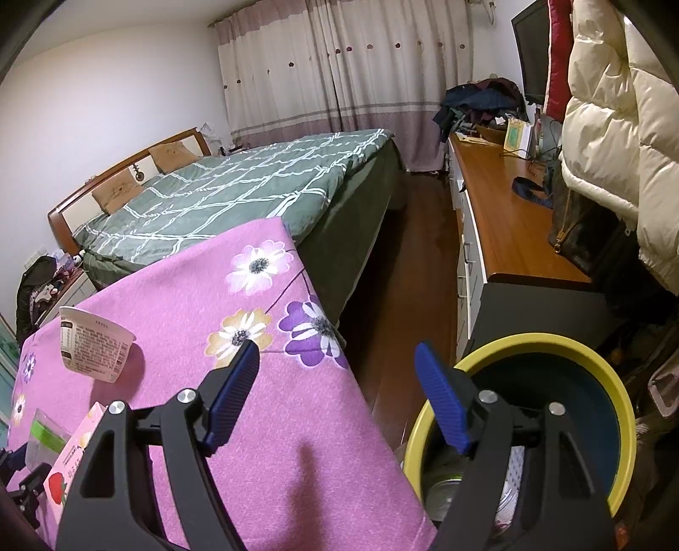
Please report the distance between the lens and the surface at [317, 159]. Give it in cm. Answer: 127.5 cm.
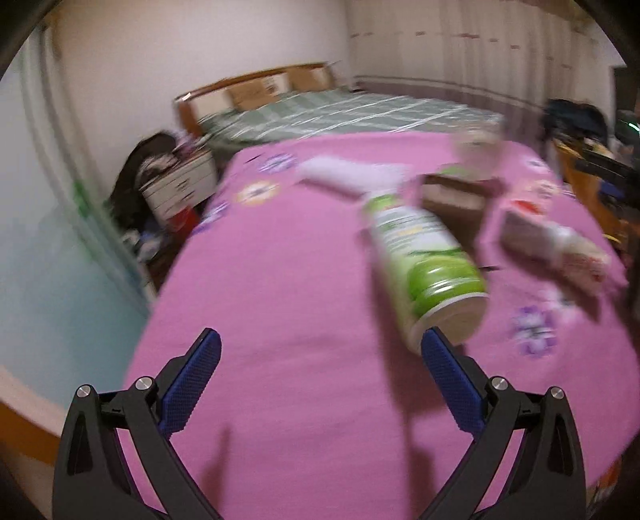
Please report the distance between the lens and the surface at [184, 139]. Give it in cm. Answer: 162.7 cm.
